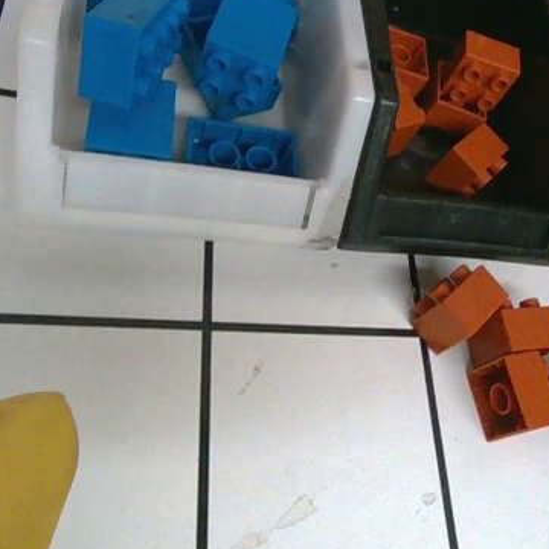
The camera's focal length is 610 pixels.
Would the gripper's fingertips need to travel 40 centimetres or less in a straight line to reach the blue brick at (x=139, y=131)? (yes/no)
yes
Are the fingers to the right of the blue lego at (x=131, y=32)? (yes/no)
yes
